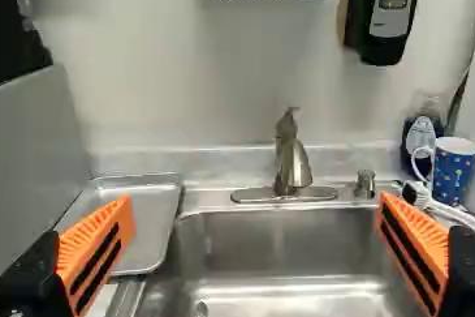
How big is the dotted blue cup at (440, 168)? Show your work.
Actual size ≈ 12.9 cm
Edges: (432, 191), (453, 137)
Apparent size = √((453 - 432)² + (191 - 137)²) = 58 px
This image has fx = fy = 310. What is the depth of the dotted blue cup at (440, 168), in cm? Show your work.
Depth = focal length · actual size / apparent size = 310 · 12.9 / 58 = 68.9 cm
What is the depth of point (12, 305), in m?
0.10
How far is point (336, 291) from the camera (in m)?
0.73
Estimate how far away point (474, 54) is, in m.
0.69
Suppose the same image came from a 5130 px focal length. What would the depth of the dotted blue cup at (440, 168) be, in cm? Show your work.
Depth = focal length · actual size / apparent size = 5130 · 12.9 / 58 = 1141.0 cm
